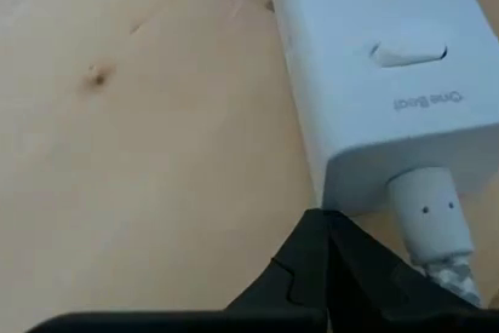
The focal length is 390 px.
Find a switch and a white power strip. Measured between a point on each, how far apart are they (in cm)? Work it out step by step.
Switch: pixel (412, 46), depth ≈ 9.5 cm
White power strip: pixel (412, 98), depth ≈ 8.9 cm
Gap in the image plane ≈ 1.4 cm
Depth gap = 9.5 − 8.9 = 0.6 cm
Distance = √(gap in the image plane² + depth gap²) = √(1.4² + 0.6²) = 1.5 cm
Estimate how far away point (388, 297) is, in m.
0.060
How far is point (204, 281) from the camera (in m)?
0.119
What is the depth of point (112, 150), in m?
0.140
